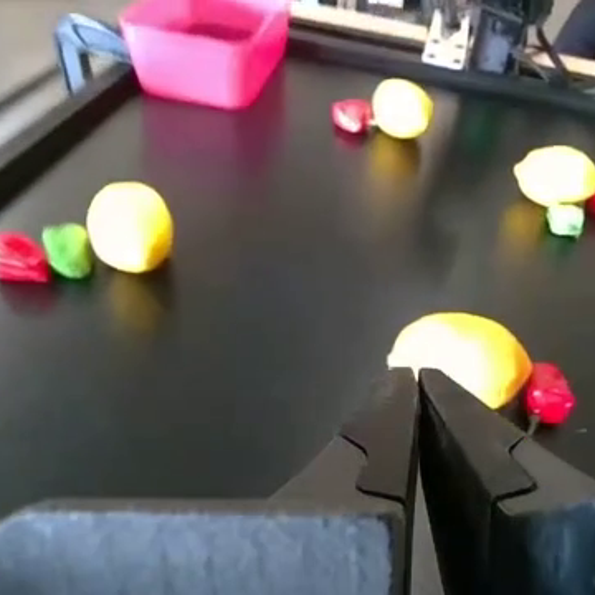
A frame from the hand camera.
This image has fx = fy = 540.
Q: Advising a photographer using on-camera flash on two matching objects: which risks being underexposed, the yellow lemon-like fruit at (458, 344) or the yellow lemon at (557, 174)?
A: The yellow lemon.
Q: If a zoomed-in crop is centered on the yellow lemon and I want it on the yellow lemon-like fruit at (458, 344) instead, which way do I slide the crop, right or left?
A: Left.
Q: From the camera's angle, does the yellow lemon-like fruit at (458, 344) head right if it's pushed at the small green plastic pepper at (65, 238)?
A: No.
Q: With x increasing rightward in the image, would sorting the list [the small green plastic pepper at (65, 238), the yellow lemon] by ascending x leave it unchanged?
A: Yes.
Q: Once the picture is rotated 180 degrees, which would have the smaller top-origin y pixel value, the yellow lemon-like fruit at (458, 344) or the small green plastic pepper at (65, 238)?
A: The yellow lemon-like fruit.
Q: In photo terms, if a rope tied to the small red pepper at (14, 257) is pulled leftwards, does the small red pepper at (14, 257) move toward the centre or away from the centre?
A: Away from the centre.
